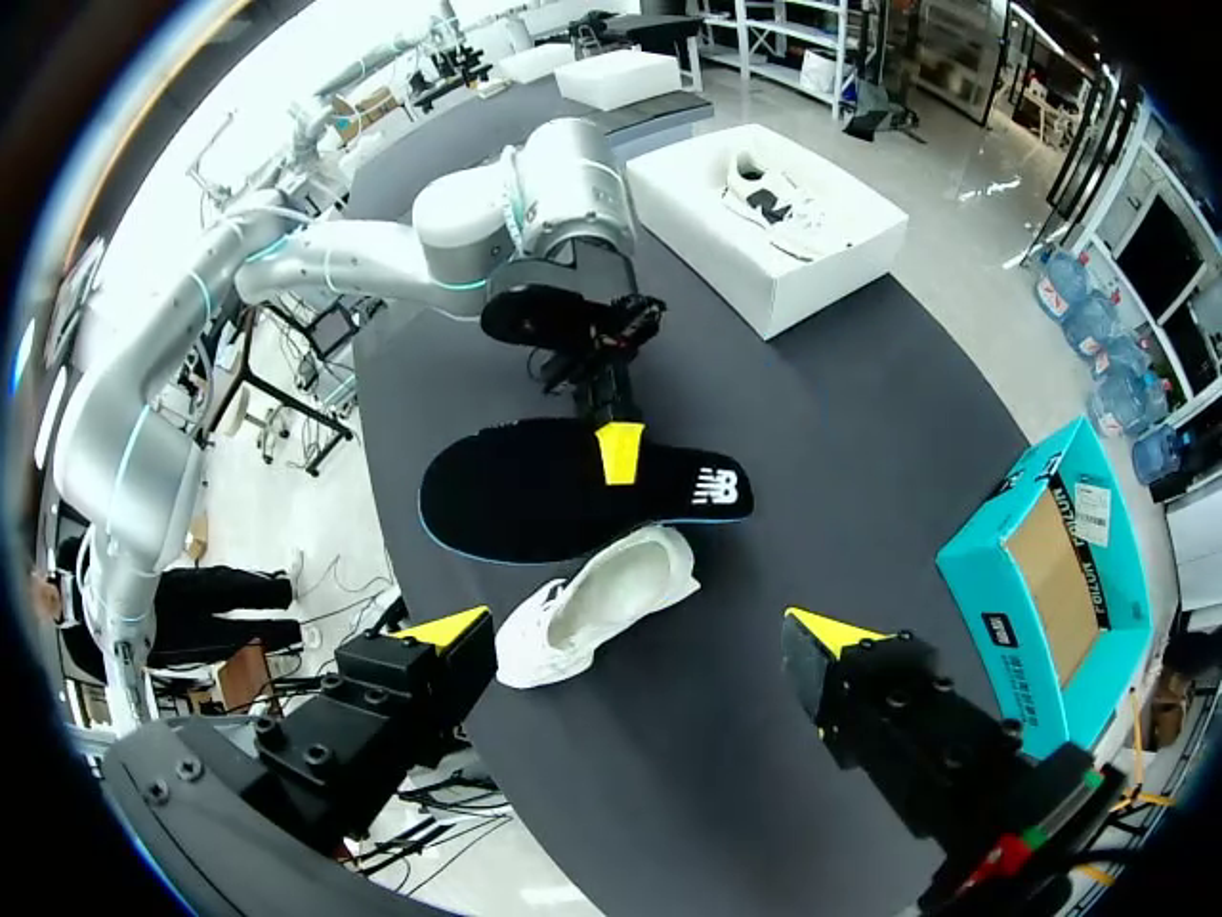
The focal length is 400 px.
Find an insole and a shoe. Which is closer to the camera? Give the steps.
Insole: at (510, 495), depth ≈ 21.2 cm
Shoe: at (634, 577), depth ≈ 41.8 cm
Depths: 21.2 < 41.8
Closer: insole
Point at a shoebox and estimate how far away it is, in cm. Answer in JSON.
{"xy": [863, 220], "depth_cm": 49.4}
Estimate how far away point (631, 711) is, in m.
0.435
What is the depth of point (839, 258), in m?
0.434
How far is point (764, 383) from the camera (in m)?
0.532
